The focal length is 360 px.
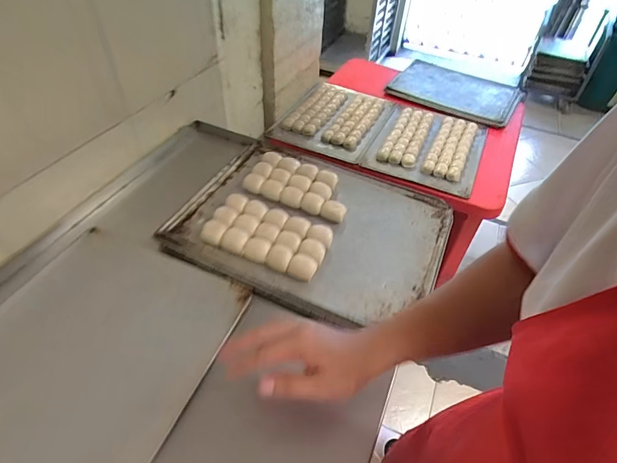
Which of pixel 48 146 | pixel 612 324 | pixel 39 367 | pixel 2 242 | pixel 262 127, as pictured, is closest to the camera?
pixel 612 324

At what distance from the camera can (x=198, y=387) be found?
1.569 feet

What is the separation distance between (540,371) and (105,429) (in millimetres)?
473

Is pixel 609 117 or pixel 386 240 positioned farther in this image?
pixel 386 240

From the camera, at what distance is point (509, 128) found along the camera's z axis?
1332 mm

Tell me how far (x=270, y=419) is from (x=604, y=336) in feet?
1.324

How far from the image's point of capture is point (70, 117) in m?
0.681

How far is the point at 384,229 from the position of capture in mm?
700

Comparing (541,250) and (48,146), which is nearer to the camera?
(541,250)

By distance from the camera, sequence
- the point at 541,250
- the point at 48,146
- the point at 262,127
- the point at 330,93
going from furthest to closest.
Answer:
1. the point at 330,93
2. the point at 262,127
3. the point at 48,146
4. the point at 541,250

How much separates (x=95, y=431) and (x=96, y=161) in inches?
20.89

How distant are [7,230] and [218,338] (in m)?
0.443

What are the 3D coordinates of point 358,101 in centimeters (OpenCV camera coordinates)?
(19.4, -50.3, 141.1)

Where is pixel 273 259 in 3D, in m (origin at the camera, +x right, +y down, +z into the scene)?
(-0.059, 0.048, 0.617)

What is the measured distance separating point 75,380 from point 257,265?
29.0cm

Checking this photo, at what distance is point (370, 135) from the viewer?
48.91 inches

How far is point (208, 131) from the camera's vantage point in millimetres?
905

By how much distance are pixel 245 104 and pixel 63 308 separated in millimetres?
821

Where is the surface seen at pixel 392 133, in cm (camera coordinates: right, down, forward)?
(28.9, -33.6, 124.8)

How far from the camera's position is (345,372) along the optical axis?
1.227ft

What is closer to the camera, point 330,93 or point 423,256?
point 423,256

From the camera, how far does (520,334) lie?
25.8 cm

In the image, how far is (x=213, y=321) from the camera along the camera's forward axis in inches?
21.29
